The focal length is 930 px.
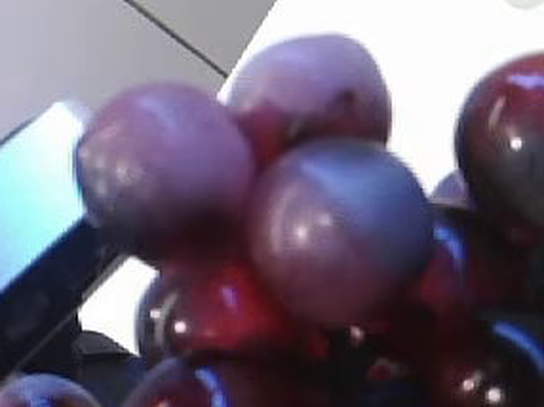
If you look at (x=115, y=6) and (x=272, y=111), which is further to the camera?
(x=115, y=6)

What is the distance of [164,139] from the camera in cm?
9.8

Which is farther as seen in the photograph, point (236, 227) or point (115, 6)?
point (115, 6)

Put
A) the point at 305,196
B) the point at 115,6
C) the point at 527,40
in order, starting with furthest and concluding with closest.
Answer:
the point at 115,6
the point at 527,40
the point at 305,196

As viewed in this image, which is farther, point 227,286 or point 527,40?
point 527,40

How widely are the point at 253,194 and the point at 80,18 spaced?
46.51 inches

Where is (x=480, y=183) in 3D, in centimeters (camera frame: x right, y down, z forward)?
(2.3, -0.2, 10.6)

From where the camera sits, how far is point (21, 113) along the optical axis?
4.061 ft

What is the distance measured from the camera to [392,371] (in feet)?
0.335

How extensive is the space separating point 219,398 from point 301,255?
0.016 meters

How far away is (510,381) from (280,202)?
29 mm

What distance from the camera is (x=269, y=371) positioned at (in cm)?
9.5

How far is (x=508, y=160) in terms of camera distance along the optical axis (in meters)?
0.102

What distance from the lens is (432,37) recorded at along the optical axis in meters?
0.685

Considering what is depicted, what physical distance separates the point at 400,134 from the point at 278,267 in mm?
568

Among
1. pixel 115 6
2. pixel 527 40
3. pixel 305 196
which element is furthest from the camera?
pixel 115 6

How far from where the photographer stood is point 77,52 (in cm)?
124.5

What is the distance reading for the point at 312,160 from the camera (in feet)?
0.322

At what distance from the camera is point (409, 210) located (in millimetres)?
96

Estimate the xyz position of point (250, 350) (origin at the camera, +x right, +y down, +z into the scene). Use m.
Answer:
(-0.002, 0.016, 0.099)

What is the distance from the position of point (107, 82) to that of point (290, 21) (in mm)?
490

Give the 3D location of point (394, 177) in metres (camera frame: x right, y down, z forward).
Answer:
(0.013, -0.003, 0.097)
